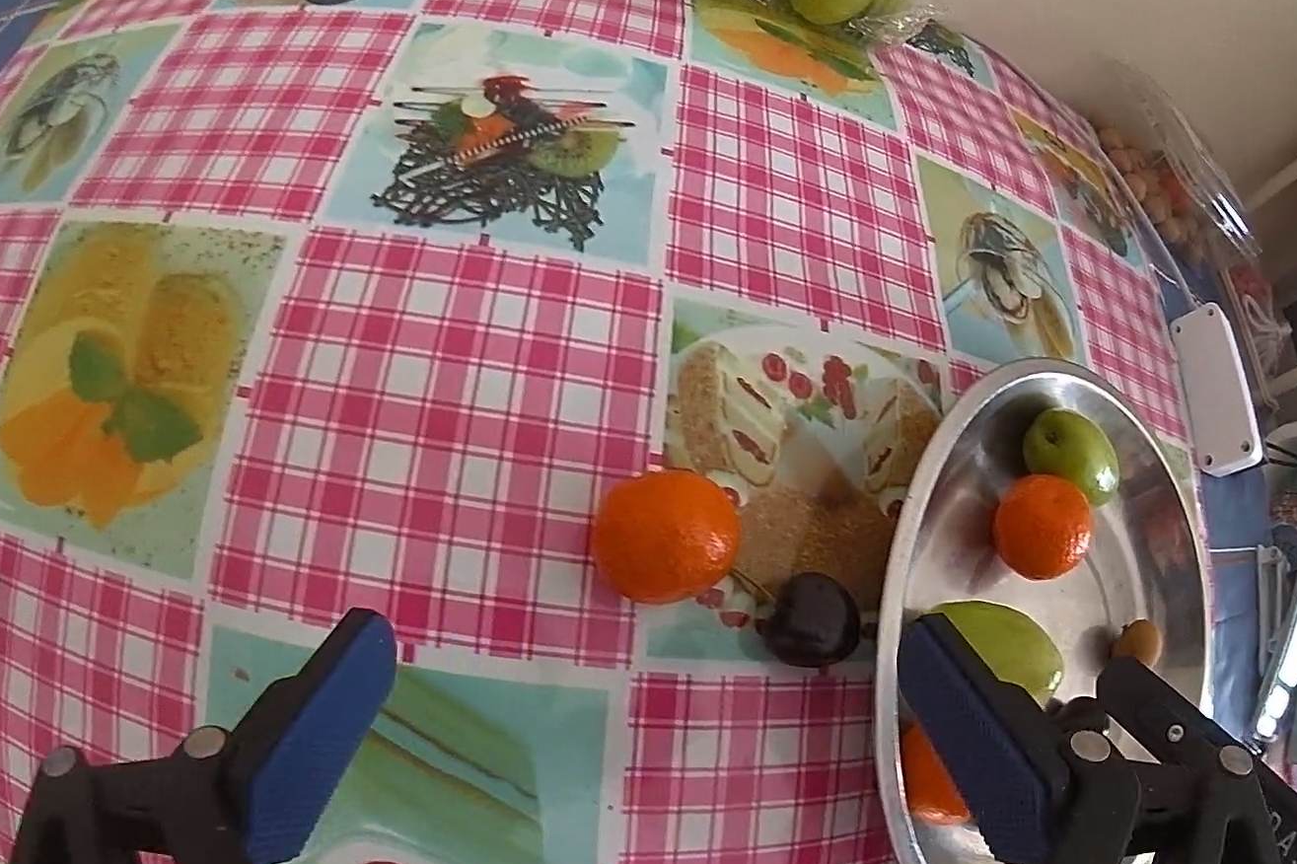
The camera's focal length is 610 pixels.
How far should the jaws open to grab the orange located at (667, 532) (centimeters)? Reply in plain English.
A grasp on the orange located at (667, 532) requires a jaw opening of about 3.7 centimeters.

How far away from the viewer does the dark fruit located at (815, 620) sit (centimeters)? Reply in plain English.
The distance between the lens and the dark fruit located at (815, 620) is 16.1 centimeters.

How far is it from the orange located at (667, 532) over to the green fruit located at (1066, 447) (centimeters)? Reply in plain English.
The 3D distance between the orange located at (667, 532) and the green fruit located at (1066, 447) comes to 17.1 centimeters.

